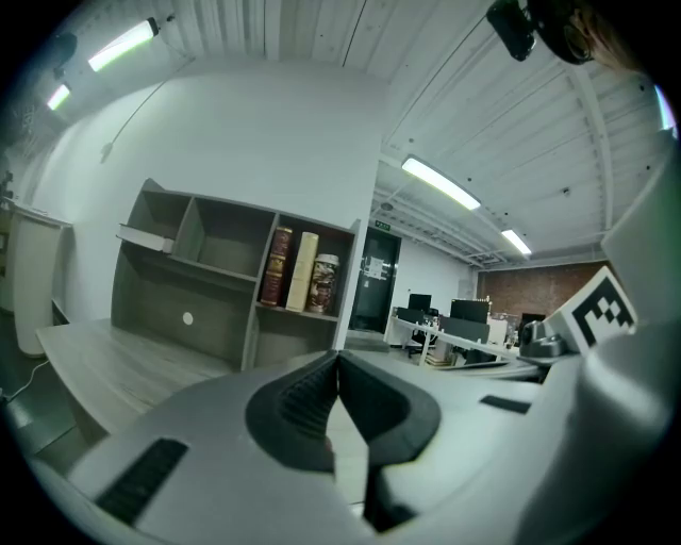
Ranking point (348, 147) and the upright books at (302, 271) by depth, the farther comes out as point (348, 147).
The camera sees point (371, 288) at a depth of 3.4 m.
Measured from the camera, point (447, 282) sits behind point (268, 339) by 3.3 m.
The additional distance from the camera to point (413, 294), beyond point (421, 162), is 1.9 m.
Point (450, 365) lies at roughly 2.3 m from the camera.
